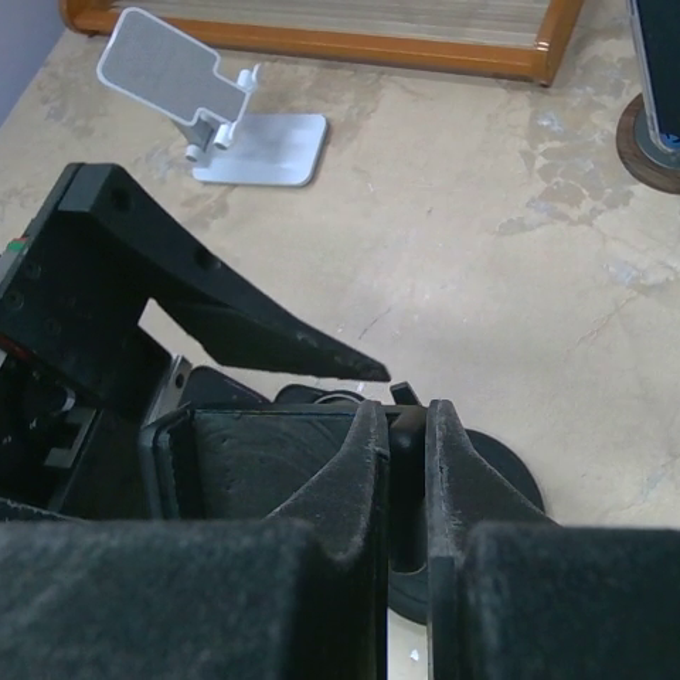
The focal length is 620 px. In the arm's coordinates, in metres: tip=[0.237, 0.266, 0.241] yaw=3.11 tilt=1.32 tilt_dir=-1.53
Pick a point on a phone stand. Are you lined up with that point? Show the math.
Phone stand: pixel (248, 148)
Where the gripper would land if it went straight down: (525, 531)
Error right in the picture: about -0.199 m
Error up in the picture: about 0.306 m
Picture right, in the arm's axes = (cos(yaw), sin(yaw)) = (cos(3.11), sin(3.11)) = (-1.000, 0.032)
Picture up, in the arm's axes = (-sin(yaw), cos(yaw)) = (-0.032, -1.000)
Move = error right * picture right + error up * picture up = -0.199 * (-1.000, 0.032) + 0.306 * (-0.032, -1.000) = (0.189, -0.312) m
Target = tip + move = (0.237, 0.266) + (0.189, -0.312) = (0.426, -0.046) m
Distance to move = sqrt(0.189^2 + (-0.312)^2) = 0.365 m
Lined up (within 0.02 m)? 0.365 >= 0.02, so no
